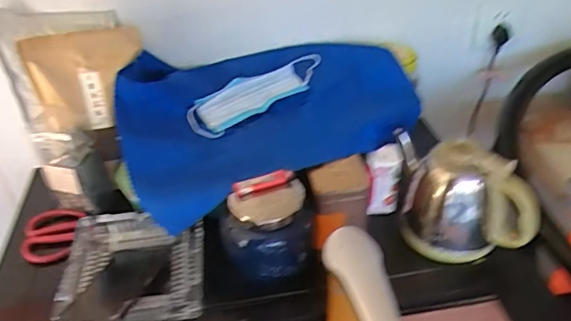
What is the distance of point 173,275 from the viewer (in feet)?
2.294

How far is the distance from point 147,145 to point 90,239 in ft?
0.562

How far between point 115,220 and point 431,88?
67.2 cm

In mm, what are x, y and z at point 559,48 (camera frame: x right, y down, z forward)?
(492, -200, 894)

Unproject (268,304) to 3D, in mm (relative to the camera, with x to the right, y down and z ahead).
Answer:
(-24, 196, 664)

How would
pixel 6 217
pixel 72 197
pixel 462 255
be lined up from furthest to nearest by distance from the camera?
1. pixel 6 217
2. pixel 72 197
3. pixel 462 255

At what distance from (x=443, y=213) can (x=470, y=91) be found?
15.08 inches

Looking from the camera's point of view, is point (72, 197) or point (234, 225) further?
point (72, 197)

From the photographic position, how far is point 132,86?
0.742 meters

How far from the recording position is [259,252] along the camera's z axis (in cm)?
62.5

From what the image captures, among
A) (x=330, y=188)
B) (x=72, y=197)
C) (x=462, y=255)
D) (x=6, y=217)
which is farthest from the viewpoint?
(x=6, y=217)

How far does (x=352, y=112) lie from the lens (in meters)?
0.806

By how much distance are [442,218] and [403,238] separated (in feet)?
0.256

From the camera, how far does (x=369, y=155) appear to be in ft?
2.353

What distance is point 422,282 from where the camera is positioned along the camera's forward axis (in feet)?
2.257

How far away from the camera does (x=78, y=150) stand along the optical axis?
2.499 feet

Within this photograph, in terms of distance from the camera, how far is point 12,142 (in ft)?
3.059

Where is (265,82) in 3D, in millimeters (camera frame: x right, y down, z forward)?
(-33, -129, 809)

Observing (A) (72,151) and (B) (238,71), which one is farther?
(B) (238,71)

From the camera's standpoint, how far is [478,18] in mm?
923

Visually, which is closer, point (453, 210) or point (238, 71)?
point (453, 210)

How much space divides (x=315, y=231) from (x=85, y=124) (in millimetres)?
400

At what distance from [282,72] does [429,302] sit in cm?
41.9
